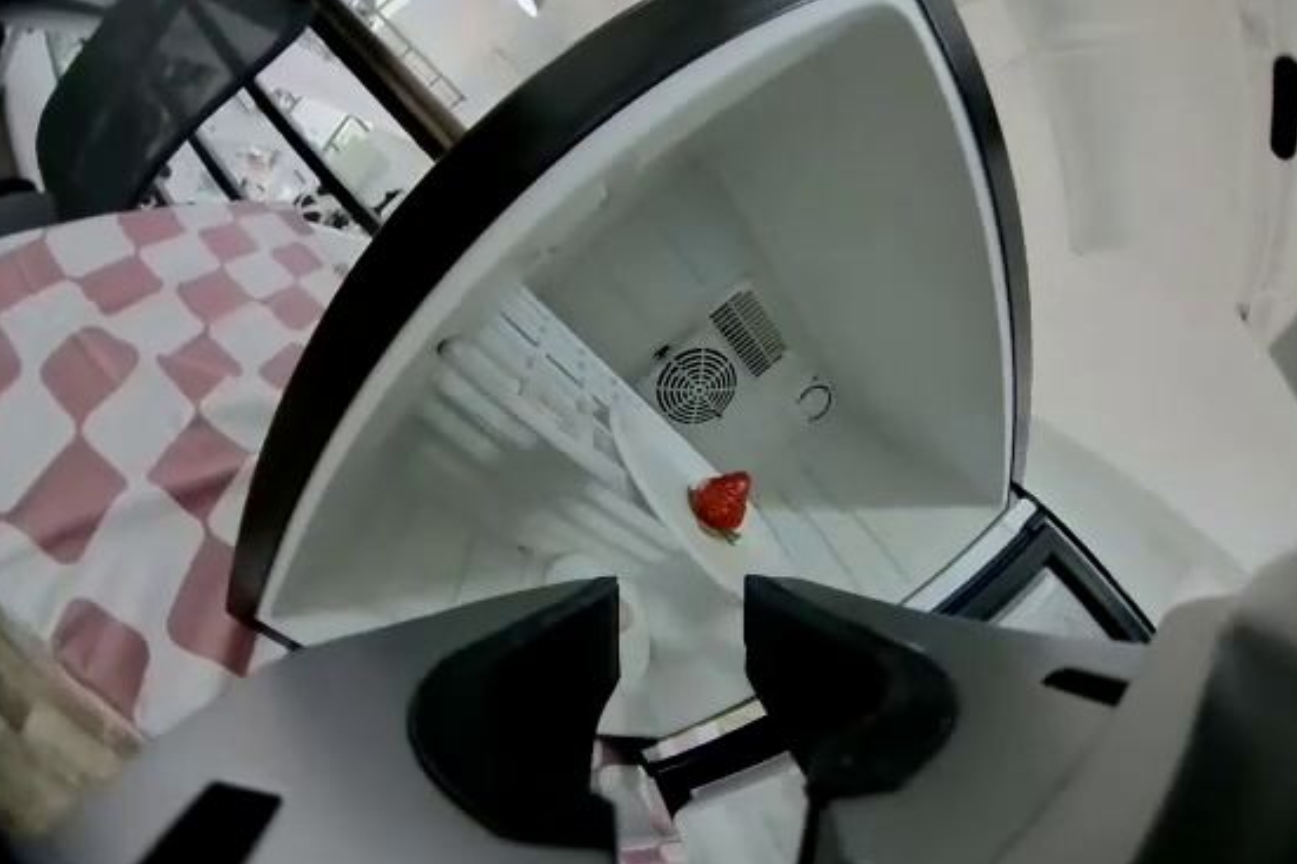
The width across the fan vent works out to 3.1 inches.
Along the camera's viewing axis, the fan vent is 13.3 inches out.
